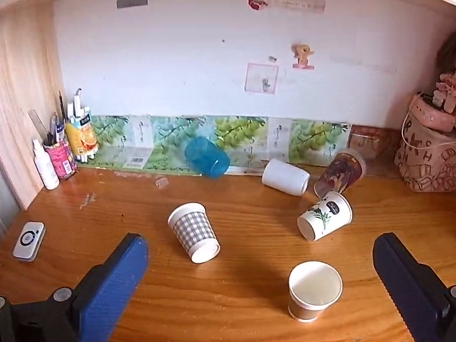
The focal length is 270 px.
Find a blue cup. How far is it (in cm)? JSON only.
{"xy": [206, 157], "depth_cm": 60.3}
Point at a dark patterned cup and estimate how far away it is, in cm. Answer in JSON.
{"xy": [339, 171], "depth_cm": 56.2}
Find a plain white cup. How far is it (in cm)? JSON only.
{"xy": [285, 176], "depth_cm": 56.7}
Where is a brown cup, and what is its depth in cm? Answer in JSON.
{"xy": [313, 291], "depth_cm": 32.8}
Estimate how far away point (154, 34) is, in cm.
54.4
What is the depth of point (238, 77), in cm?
60.8
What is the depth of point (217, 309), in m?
0.361
